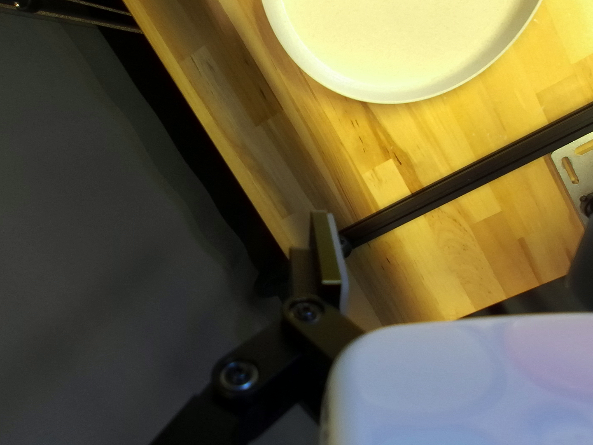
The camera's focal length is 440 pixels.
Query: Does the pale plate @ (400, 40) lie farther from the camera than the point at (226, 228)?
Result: no
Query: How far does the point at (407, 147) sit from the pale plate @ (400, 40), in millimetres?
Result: about 100 mm
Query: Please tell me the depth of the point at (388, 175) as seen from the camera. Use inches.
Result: about 18.2 in
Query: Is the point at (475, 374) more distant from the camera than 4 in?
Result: no
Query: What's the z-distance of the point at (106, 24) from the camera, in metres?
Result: about 0.572 m
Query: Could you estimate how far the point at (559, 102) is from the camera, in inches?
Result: about 16.7 in
